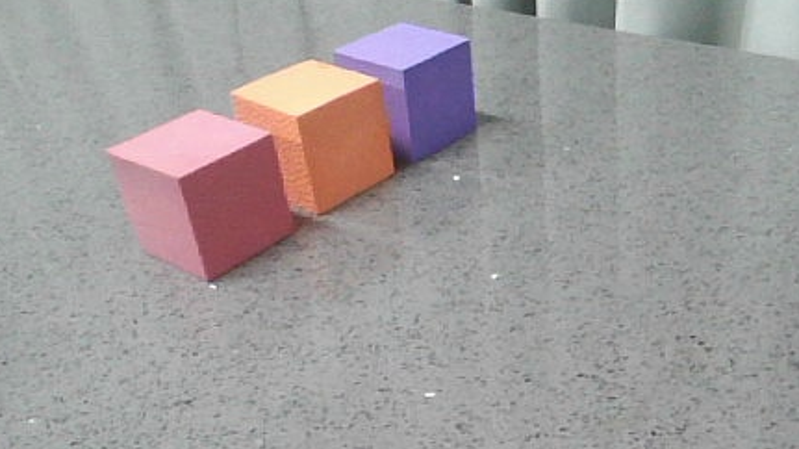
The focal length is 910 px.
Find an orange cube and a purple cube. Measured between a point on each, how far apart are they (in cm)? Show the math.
Orange cube: pixel (323, 114), depth ≈ 49.3 cm
Purple cube: pixel (423, 64), depth ≈ 53.8 cm
Gap across the image ≈ 6.5 cm
Depth gap = 53.8 − 49.3 = 4.5 cm
Distance = √(gap across the image² + depth gap²) = √(6.5² + 4.5²) = 7.9 cm
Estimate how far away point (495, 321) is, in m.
0.425
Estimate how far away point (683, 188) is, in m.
0.516
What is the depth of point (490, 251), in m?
0.477
